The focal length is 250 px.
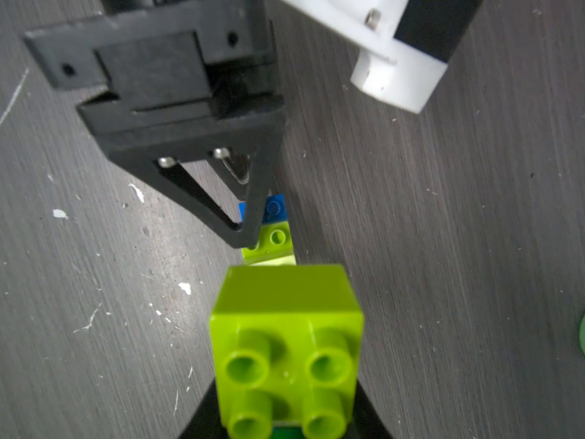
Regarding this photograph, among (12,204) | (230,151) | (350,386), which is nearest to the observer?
(350,386)

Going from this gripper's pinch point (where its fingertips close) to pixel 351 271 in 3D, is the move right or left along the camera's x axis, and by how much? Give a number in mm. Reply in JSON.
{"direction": "right", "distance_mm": 44}

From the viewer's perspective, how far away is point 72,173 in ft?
0.603

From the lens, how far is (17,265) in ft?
0.619

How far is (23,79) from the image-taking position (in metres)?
0.178

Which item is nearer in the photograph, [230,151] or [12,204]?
[230,151]

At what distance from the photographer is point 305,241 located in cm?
18.8

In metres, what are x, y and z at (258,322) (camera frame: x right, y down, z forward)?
(-0.008, 0.022, 0.057)

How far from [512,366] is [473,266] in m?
0.086

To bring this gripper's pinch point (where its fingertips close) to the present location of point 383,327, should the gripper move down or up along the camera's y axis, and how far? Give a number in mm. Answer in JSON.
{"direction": "down", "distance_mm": 29}

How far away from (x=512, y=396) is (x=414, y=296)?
0.116 meters

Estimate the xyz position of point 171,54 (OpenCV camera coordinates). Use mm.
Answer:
(-32, -41, 65)

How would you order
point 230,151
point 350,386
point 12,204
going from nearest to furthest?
point 350,386, point 230,151, point 12,204

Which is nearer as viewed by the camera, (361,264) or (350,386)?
(350,386)

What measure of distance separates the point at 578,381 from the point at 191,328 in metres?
0.317

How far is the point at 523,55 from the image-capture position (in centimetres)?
17.9

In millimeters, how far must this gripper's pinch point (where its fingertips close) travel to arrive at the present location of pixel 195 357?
137

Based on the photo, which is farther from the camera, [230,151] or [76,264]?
[76,264]

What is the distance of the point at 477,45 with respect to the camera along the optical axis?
179 millimetres

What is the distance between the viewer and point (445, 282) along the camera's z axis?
0.192m

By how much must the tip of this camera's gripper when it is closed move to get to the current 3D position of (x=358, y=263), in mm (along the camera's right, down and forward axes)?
(50, -19, 95)

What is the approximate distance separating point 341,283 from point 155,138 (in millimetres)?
73

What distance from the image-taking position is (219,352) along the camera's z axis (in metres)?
0.058

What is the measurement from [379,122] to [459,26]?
0.090 metres

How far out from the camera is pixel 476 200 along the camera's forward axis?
0.187 metres

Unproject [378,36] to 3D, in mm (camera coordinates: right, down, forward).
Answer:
(32, -62, 90)

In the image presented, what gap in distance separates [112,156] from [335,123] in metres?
0.142
